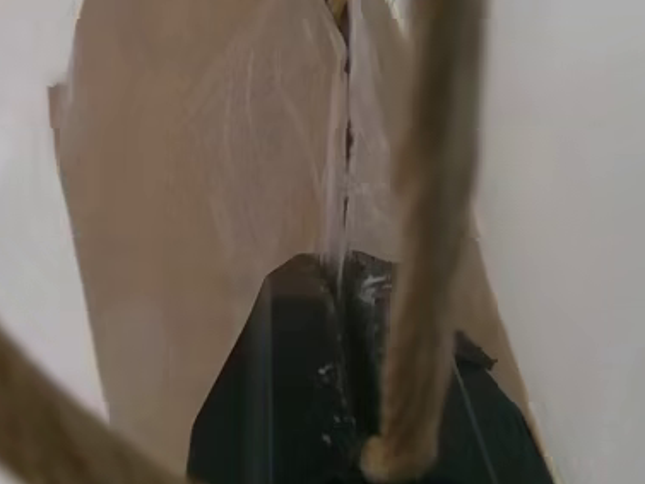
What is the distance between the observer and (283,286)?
0.08m

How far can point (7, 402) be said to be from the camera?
8.3cm

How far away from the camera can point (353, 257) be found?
0.09m

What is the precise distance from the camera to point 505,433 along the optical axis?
0.07m

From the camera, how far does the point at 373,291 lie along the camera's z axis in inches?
3.13
